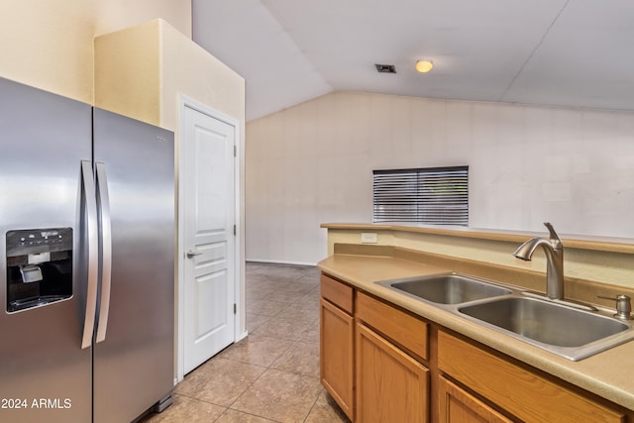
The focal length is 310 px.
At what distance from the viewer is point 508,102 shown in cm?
483

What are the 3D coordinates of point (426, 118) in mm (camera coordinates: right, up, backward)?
(1965, 1672, -5531)

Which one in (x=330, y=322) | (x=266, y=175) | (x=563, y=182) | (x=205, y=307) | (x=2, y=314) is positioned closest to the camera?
(x=2, y=314)

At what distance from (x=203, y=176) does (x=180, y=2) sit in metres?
1.74

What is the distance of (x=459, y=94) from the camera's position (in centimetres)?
488

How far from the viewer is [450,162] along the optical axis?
17.5 ft

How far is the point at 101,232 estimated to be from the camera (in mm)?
1460

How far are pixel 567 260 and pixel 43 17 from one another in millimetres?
3141

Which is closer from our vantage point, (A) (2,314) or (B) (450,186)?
(A) (2,314)

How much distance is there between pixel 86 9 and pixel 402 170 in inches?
190

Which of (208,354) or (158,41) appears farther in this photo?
(208,354)

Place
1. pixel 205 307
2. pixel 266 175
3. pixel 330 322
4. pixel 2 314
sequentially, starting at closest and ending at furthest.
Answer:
pixel 2 314, pixel 330 322, pixel 205 307, pixel 266 175

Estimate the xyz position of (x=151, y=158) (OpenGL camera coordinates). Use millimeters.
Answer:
(-977, 309, -1814)

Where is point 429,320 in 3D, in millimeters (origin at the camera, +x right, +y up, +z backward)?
(416, -403, -1141)

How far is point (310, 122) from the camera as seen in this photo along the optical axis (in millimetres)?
6574

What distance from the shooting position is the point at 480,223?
5.11 meters

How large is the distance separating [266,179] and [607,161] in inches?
231

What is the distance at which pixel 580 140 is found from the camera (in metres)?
4.45

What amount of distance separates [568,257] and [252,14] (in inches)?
144

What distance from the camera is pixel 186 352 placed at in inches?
90.7

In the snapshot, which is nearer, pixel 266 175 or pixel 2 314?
pixel 2 314

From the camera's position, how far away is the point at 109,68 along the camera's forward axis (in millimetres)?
2186

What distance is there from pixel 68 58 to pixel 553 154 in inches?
228
